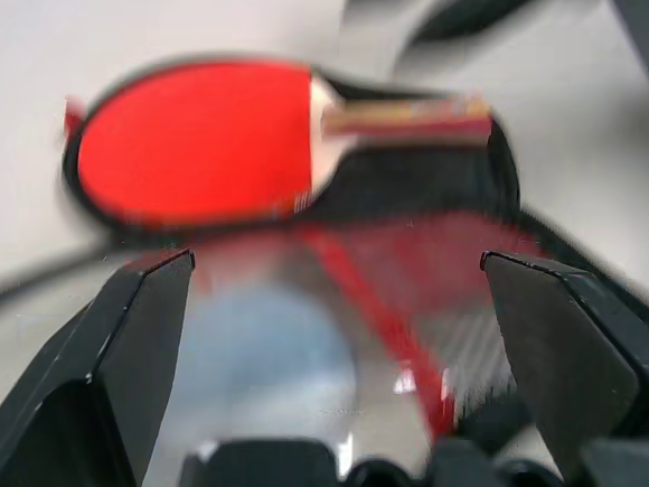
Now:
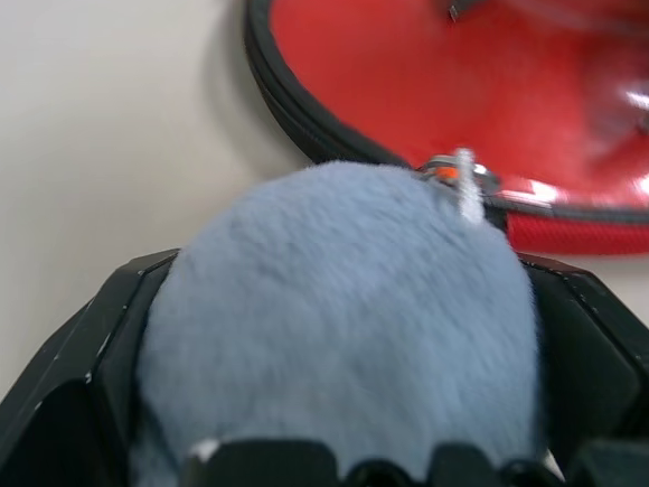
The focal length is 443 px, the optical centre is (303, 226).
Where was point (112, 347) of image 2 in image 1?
on the gripper
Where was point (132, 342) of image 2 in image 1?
on the gripper
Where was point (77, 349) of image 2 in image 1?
on the gripper
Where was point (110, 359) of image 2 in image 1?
on the gripper
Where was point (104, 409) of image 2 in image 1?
on the gripper
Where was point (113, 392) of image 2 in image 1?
on the gripper
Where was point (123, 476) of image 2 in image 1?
on the gripper
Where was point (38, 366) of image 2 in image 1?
on the gripper
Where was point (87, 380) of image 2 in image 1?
on the gripper
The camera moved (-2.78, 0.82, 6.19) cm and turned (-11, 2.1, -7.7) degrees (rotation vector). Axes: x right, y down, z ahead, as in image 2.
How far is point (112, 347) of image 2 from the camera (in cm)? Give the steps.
Match in image 1: it moves with the camera, so can't triangulate
Depth by eye ≈ 6.2 cm
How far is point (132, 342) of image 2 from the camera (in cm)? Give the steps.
Match in image 1: it moves with the camera, so can't triangulate
Depth by eye ≈ 6.7 cm
